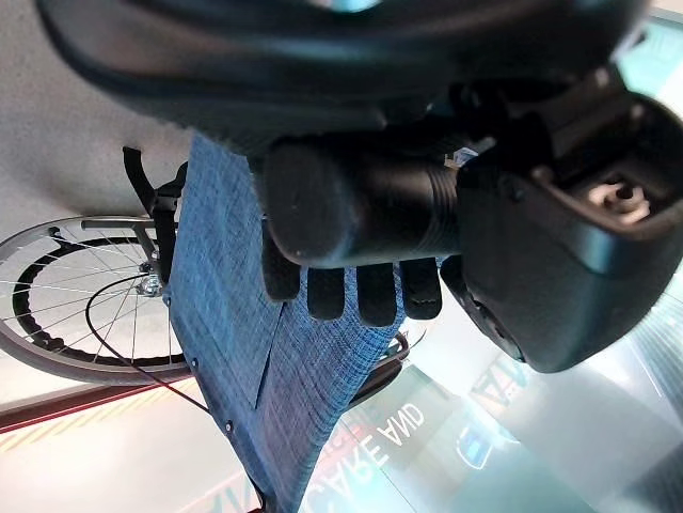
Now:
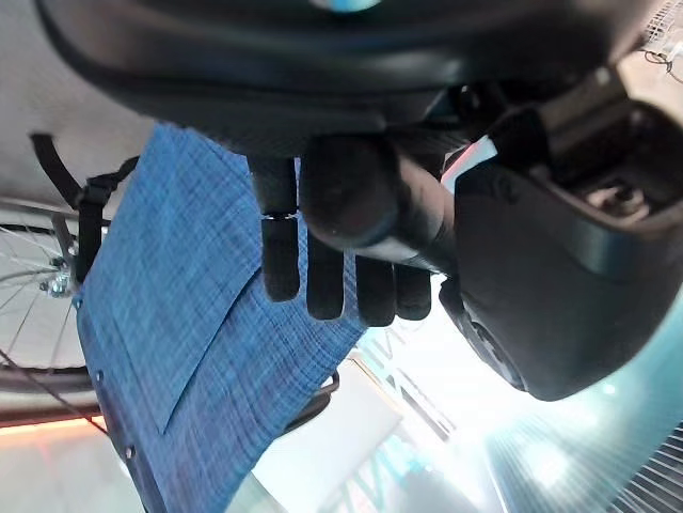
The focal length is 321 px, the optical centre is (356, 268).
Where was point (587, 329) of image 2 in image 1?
on the gripper
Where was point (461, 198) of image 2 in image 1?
on the gripper
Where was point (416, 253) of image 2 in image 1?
on the gripper
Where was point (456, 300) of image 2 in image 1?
on the gripper
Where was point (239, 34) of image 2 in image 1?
on the gripper
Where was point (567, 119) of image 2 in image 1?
on the gripper
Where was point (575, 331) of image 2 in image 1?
on the gripper
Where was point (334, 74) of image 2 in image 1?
on the gripper
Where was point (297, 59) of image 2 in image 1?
on the gripper
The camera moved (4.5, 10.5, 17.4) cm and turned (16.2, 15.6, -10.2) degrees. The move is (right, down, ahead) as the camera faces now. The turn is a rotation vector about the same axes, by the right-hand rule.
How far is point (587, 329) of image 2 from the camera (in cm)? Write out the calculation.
Same point in image 1: it moves with the camera, so can't triangulate
Depth ≈ 5.2 cm
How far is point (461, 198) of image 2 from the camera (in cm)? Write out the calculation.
Same point in image 1: it moves with the camera, so can't triangulate
Depth ≈ 6.2 cm
